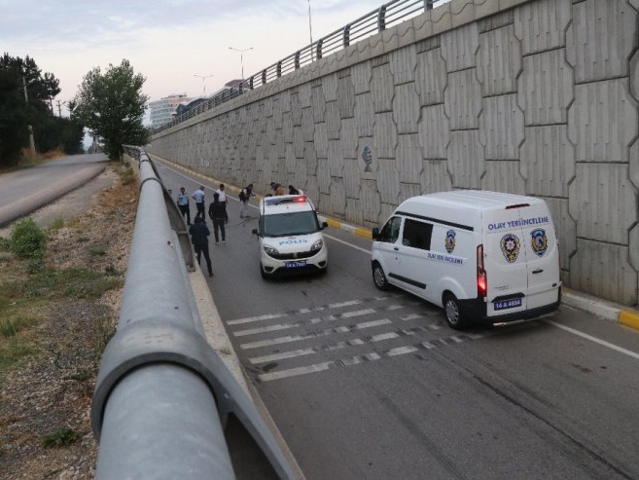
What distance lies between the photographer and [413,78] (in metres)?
17.4

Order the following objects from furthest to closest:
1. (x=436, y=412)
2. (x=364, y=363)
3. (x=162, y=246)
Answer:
(x=364, y=363) → (x=436, y=412) → (x=162, y=246)

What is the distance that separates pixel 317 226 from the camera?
50.9 feet

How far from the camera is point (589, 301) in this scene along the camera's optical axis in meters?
10.7

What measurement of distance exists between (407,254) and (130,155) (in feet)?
135

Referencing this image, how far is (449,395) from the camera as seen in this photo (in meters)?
7.60

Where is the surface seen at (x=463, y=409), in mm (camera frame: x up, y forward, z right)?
(-2121, 7192, 1805)

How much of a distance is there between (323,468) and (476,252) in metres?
4.87

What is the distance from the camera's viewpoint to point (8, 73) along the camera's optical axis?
57.3 metres

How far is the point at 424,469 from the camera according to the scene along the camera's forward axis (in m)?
5.96

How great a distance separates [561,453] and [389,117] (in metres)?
14.7

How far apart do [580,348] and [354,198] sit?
14.3 meters

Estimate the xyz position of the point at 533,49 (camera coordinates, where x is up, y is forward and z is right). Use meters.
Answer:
(4.03, 12.09, 4.52)

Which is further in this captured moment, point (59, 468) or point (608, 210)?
point (608, 210)

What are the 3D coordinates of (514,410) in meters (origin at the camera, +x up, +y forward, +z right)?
(-2.10, 7.06, 2.41)

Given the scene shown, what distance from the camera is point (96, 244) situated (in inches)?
794

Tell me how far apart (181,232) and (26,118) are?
59145 millimetres

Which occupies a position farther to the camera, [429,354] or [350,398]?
[429,354]

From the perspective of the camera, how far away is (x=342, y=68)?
22375 millimetres

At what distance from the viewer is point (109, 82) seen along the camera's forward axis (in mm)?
70835

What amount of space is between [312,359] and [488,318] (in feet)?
9.85

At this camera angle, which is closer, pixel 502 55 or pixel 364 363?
pixel 364 363

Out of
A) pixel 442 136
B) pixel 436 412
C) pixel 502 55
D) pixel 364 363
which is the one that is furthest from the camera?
pixel 442 136
